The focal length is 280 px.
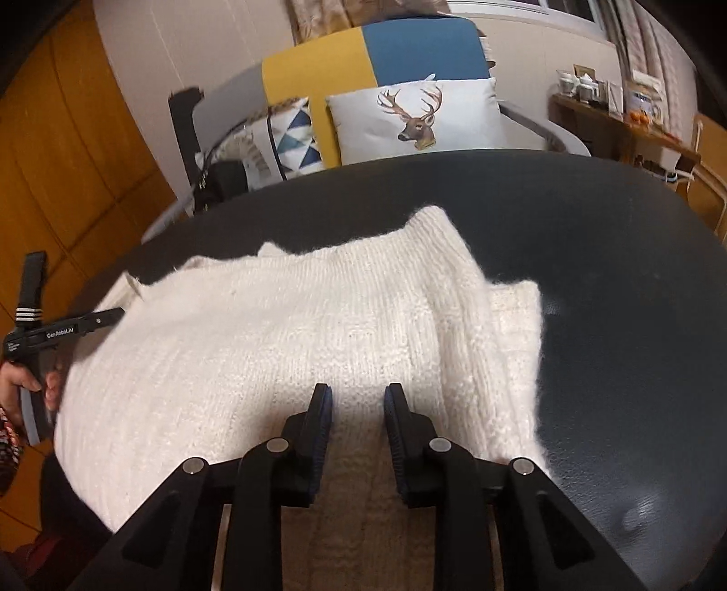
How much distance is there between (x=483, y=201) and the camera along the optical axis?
0.786 feet

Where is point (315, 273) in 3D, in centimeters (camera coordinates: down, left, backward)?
(-3.2, 3.2, -20.6)

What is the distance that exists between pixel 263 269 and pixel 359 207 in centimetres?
12.8

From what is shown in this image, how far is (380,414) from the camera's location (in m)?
0.125

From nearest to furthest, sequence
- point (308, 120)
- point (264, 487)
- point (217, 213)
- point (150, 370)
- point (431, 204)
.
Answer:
1. point (264, 487)
2. point (150, 370)
3. point (431, 204)
4. point (217, 213)
5. point (308, 120)

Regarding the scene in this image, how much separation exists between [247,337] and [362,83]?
0.898m

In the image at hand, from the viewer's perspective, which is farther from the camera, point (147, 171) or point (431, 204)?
point (147, 171)

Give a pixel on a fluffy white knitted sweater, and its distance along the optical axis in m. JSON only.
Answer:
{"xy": [282, 346], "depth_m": 0.163}

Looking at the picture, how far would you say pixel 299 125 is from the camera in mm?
694

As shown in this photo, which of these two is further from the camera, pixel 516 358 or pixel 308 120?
pixel 308 120

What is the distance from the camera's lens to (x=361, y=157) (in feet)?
2.357

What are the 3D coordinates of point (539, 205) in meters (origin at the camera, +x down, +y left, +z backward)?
(-0.109, -0.177, -0.216)

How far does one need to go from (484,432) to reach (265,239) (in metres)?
0.295

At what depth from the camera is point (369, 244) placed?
20.6cm

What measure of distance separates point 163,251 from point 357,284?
46.3 cm

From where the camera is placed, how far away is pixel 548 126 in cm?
42.4

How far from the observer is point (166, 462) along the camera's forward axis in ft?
0.391

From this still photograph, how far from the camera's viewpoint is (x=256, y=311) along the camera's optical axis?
0.636ft
